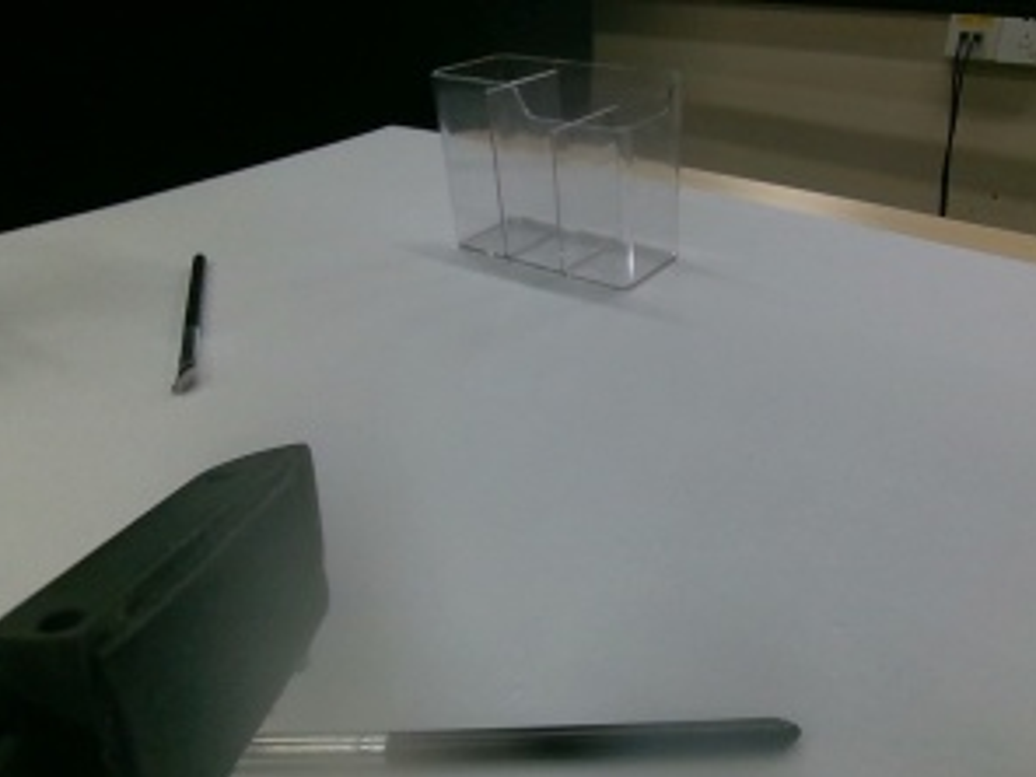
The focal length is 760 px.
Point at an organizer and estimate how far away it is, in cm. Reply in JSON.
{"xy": [561, 166], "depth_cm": 38.8}
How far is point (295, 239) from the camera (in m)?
0.484
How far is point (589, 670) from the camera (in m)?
0.212
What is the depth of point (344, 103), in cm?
99.5
